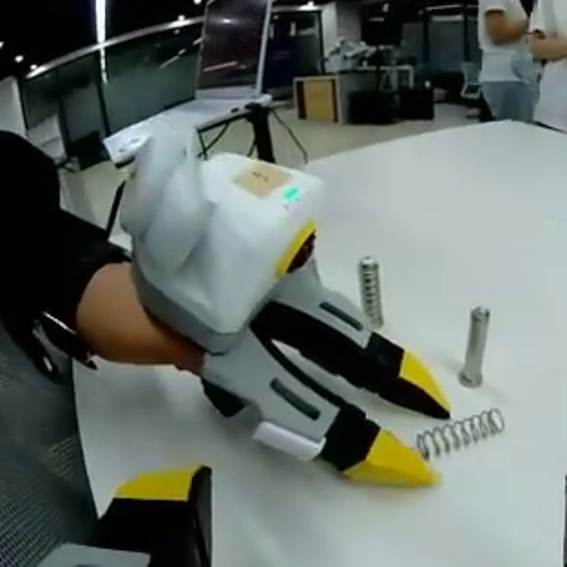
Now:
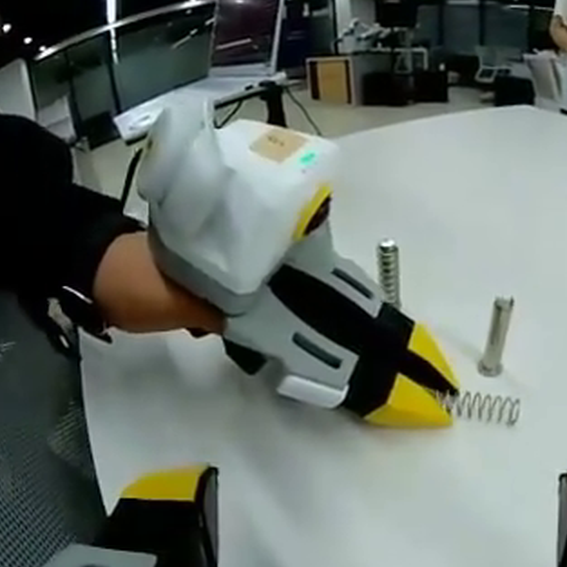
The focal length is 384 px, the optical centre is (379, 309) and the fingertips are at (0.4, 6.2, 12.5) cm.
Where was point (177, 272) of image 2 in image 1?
[159, 308]
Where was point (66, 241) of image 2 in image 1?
[54, 265]
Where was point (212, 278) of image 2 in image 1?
[194, 315]
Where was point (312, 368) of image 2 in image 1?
[290, 417]
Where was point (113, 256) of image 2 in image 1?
[96, 286]
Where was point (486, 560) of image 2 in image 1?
out of view
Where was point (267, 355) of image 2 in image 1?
[244, 400]
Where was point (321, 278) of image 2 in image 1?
[309, 312]
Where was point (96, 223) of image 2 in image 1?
[84, 250]
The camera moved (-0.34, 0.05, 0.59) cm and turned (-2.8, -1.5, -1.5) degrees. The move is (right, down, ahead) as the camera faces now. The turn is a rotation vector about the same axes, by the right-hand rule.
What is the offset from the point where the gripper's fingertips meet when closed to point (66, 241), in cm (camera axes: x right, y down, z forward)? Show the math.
Match in image 1: (54, 265)
Lens distortion: too large to triangulate
Depth by eye ≈ 15.7 cm
Right of the camera ≈ -17.3 cm
Down from the camera ≈ -3.7 cm
From the fingertips = (right, down, depth) - fingertips = (-17.3, -3.7, 15.7) - (0.4, 6.2, 12.5) = (-17.7, -9.9, 3.2) cm
Between the fingers? no
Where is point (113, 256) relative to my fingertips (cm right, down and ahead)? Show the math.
Match in image 1: (96, 286)
Lens distortion: too large to triangulate
Depth by eye ≈ 16.2 cm
Right of the camera ≈ -13.8 cm
Down from the camera ≈ -2.7 cm
From the fingertips = (right, down, depth) - fingertips = (-13.8, -2.7, 16.2) - (0.4, 6.2, 12.5) = (-14.2, -8.9, 3.7) cm
Between the fingers? no
